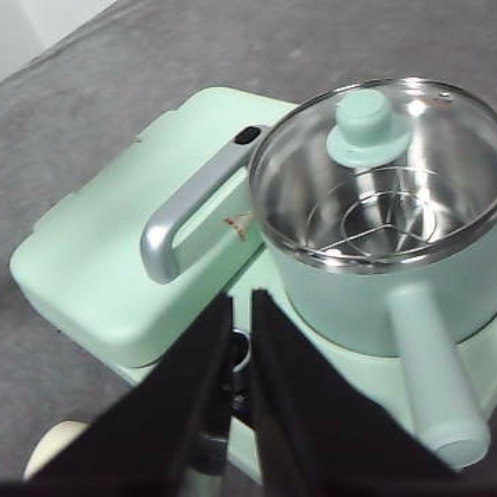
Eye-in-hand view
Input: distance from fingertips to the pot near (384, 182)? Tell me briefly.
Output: Looks like 11.5 in.
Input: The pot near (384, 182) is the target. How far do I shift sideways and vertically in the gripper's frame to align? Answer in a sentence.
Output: Move 3.6 in right and 3.3 in down.
